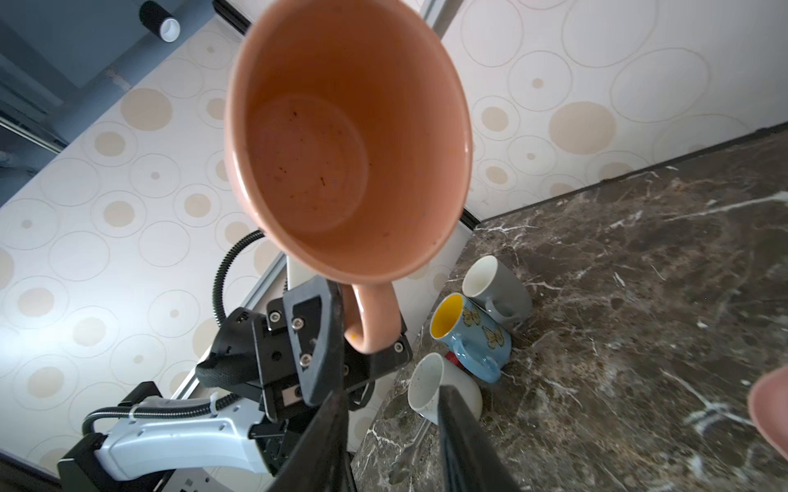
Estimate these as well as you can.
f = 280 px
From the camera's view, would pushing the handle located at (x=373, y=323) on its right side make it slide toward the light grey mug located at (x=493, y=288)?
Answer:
No
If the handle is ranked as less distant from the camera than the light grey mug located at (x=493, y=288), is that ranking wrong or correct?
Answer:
Correct
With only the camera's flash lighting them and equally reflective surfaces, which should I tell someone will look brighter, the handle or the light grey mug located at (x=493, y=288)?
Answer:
The handle
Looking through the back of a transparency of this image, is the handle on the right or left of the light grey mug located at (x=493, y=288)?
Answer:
Right
